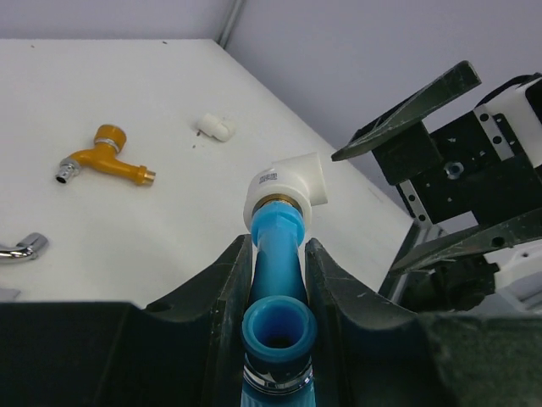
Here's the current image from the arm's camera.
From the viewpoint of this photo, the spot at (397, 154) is 29 centimetres away.
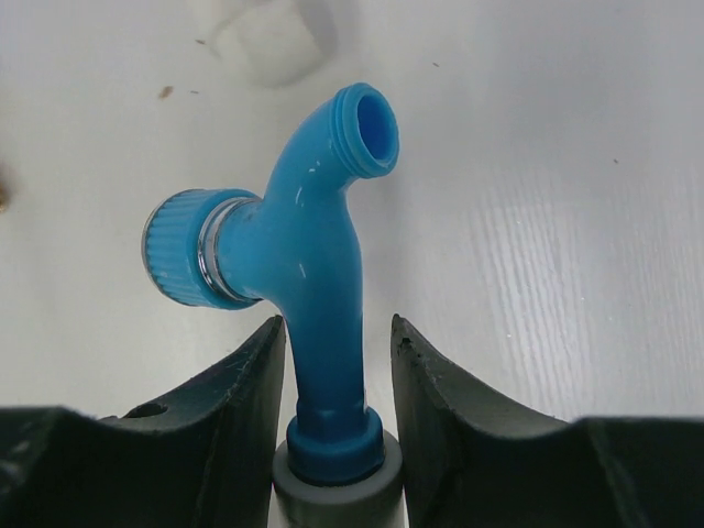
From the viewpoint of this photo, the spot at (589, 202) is 21 centimetres away.
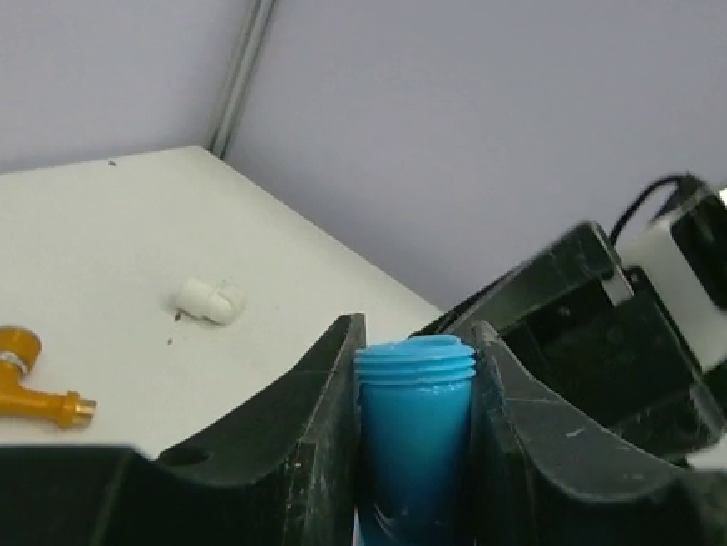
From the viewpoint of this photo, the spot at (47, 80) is 75 centimetres away.
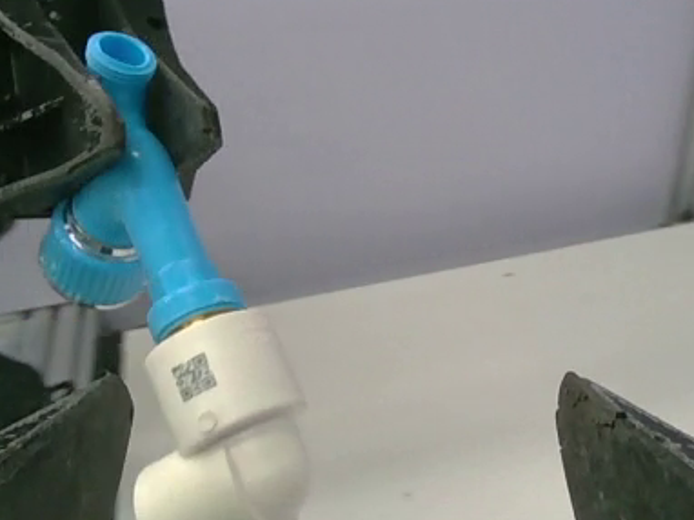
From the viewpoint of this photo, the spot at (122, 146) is 20 centimetres away.
